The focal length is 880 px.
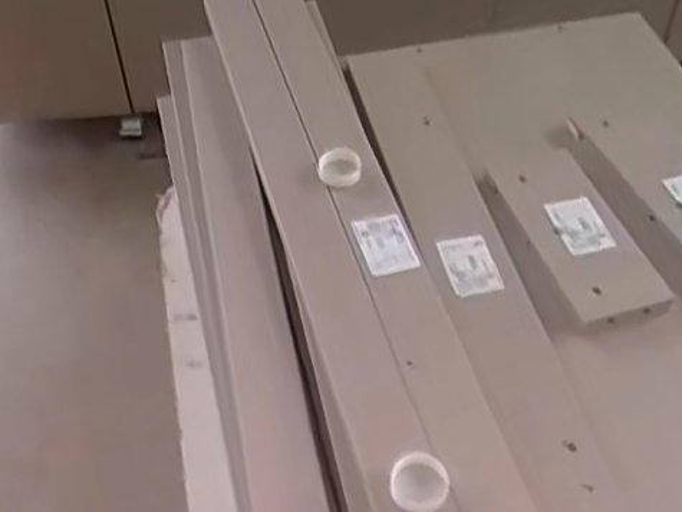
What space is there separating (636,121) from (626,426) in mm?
314

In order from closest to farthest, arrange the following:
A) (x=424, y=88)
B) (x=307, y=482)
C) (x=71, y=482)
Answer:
(x=307, y=482) < (x=424, y=88) < (x=71, y=482)

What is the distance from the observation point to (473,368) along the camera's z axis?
0.642m

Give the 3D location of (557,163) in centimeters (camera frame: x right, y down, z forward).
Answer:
(19.3, -8.3, 79.0)

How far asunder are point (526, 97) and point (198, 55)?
342mm

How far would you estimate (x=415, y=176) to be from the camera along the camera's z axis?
2.523 ft

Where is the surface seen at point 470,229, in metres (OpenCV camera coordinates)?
(0.109, -0.022, 0.744)

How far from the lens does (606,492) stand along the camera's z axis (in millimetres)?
594

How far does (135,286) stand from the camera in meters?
1.636

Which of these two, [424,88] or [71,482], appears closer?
[424,88]

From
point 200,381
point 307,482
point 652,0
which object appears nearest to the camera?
point 307,482

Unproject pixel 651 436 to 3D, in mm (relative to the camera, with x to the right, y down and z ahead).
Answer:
(219, 127, 627)

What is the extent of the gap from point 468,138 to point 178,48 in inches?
13.32

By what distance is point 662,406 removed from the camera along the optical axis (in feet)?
2.107

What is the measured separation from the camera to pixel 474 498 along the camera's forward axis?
56.9 cm

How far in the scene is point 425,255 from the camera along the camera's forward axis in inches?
28.19

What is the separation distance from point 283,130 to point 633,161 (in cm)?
32.3

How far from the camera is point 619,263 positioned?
28.64 inches

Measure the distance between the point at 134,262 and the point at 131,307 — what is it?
9.0 centimetres

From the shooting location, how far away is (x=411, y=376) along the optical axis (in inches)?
24.67

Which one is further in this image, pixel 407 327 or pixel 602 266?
pixel 602 266

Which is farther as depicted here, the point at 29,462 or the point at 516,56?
the point at 29,462

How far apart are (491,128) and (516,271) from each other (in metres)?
0.164
